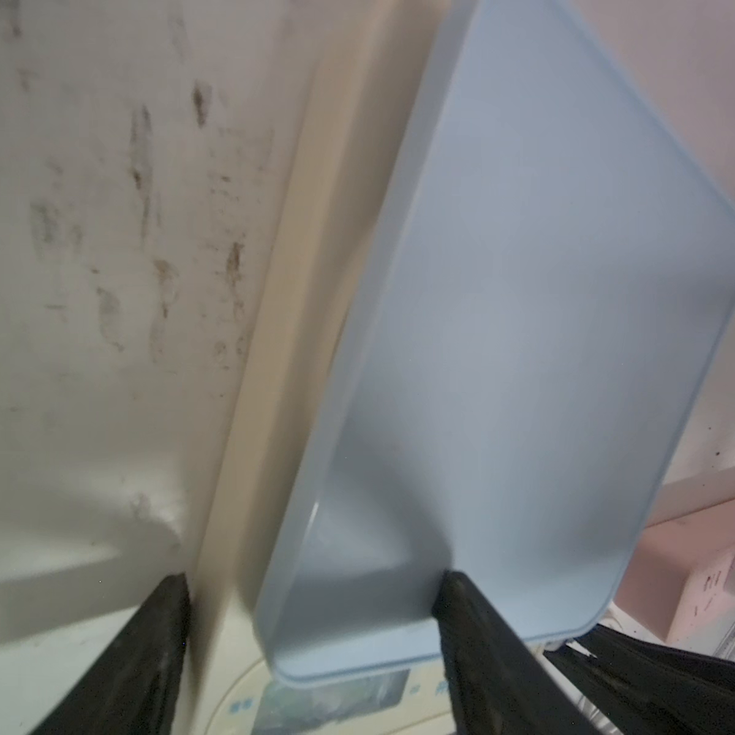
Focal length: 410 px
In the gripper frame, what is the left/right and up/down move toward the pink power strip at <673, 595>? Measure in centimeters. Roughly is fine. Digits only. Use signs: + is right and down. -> (17, 9)
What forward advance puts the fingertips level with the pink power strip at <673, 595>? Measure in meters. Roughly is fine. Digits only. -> 0.06
